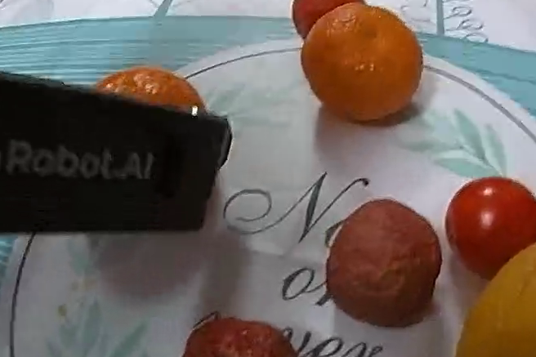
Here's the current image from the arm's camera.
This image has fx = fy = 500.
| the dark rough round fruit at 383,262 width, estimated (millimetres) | 27 |
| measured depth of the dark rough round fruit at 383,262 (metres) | 0.11 |
